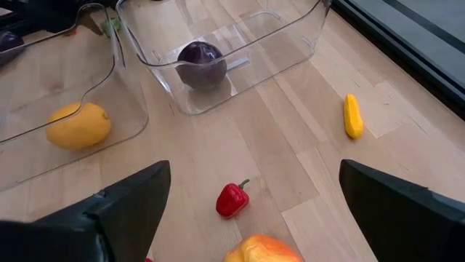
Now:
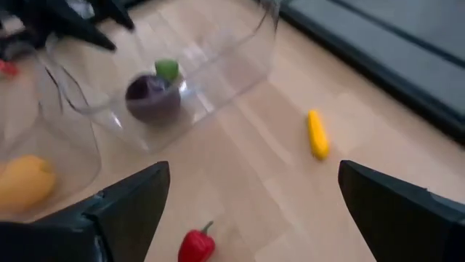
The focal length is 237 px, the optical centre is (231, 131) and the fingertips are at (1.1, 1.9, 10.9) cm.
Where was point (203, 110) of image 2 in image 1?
[244, 83]
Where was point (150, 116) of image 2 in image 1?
[197, 82]
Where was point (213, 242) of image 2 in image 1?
[247, 197]
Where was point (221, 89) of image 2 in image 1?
[264, 65]
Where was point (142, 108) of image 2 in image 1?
[191, 73]
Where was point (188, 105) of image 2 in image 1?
[232, 77]
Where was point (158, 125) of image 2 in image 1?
[202, 91]
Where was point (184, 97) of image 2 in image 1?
[229, 69]
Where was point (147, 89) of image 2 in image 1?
[200, 55]
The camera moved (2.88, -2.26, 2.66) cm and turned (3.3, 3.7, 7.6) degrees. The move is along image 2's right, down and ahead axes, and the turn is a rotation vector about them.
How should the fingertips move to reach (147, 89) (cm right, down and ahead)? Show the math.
In image 1: (200, 55)
Lens distortion: small
Corrected for the turn = (200, 55) rotated by (-3.3, -3.7, -7.6) degrees = (176, 75)
Parallax in x = 176 − 147 = 29 px
Pixels from centre = 176 − 231 = -55 px
Depth = (focal length × move right − pixels from centre × move ahead) ÷ parallax = (237 × 2.88 − (-55) × 2.66) ÷ 29 = (682.56 − (-146.3)) ÷ 29 = 828.86 ÷ 29 = 28.6 cm
Right of the camera = (x − centre x) × depth ÷ focal length = (147 − 231) × 28.6 ÷ 237 = -10.1 cm
Down from the camera = (y − centre y) × depth ÷ focal length = (89 − 131) × 28.6 ÷ 237 = -5.1 cm
From the fingertips = (right, down, depth) − fingertips = (-10.1, -5.1, 28.6) − (1.1, 1.9, 10.9) = (-11.2, -7.0, 17.7) cm
Would closing now pinch that exact spot? no
